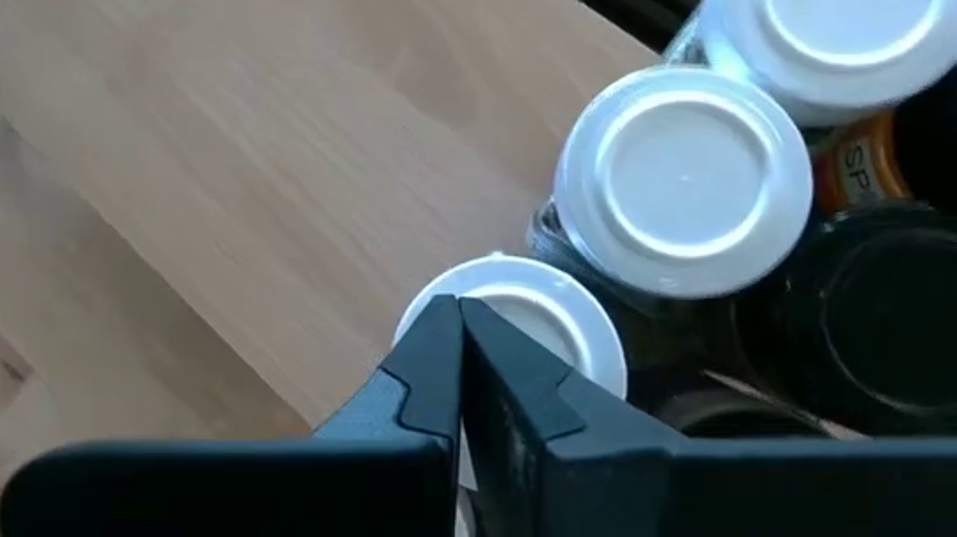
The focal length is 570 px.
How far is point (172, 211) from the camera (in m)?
0.245
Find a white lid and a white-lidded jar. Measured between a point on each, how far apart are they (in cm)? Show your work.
White lid: pixel (685, 174), depth: about 10.6 cm
White-lidded jar: pixel (826, 20), depth: about 10.4 cm
Difference across the image: about 3.8 cm
Depth difference = 10.6 - 10.4 = 0.2 cm
Distance = sqrt(difference across the image^2 + depth difference^2) = sqrt(3.8^2 + 0.2^2) = 3.8 cm
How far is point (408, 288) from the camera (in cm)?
22.2
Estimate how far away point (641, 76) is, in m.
0.112
